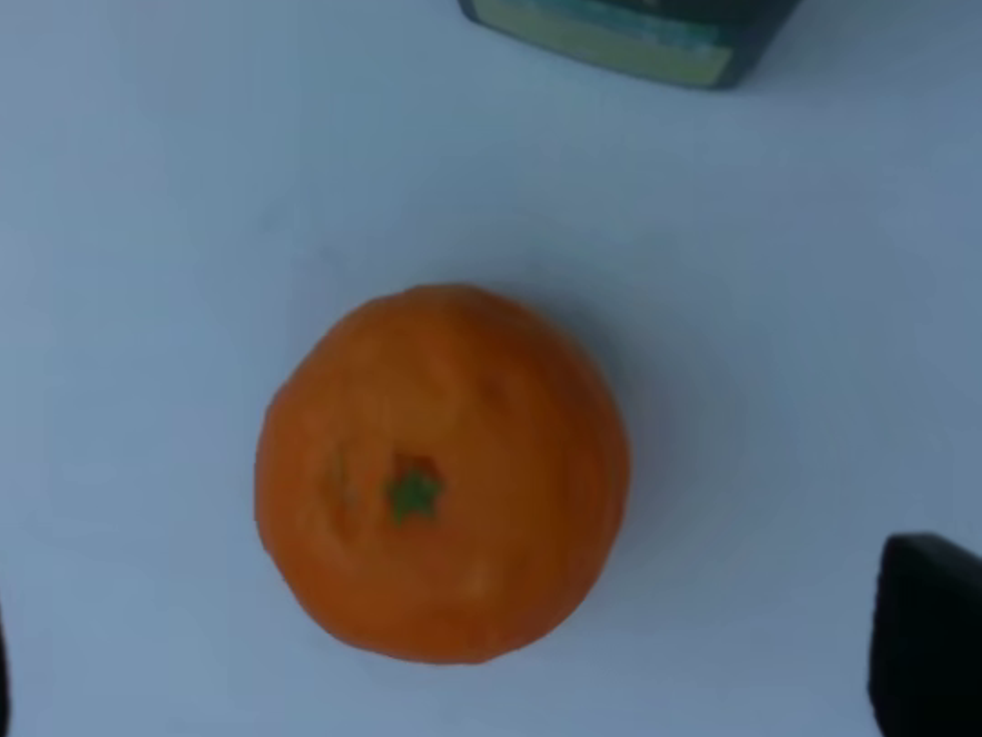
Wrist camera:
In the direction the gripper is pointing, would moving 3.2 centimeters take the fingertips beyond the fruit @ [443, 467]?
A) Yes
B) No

B) No

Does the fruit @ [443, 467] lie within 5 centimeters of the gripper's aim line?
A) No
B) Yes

B) Yes

